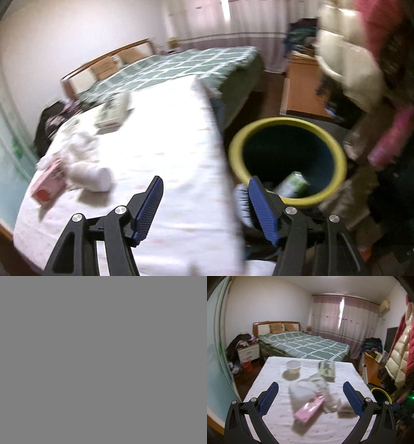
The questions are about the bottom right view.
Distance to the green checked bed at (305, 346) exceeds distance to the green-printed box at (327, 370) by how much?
approximately 114.0 cm

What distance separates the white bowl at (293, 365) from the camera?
approximately 46.3 cm

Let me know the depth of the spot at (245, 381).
approximately 115.0 cm

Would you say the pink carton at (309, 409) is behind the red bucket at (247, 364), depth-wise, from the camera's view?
nope

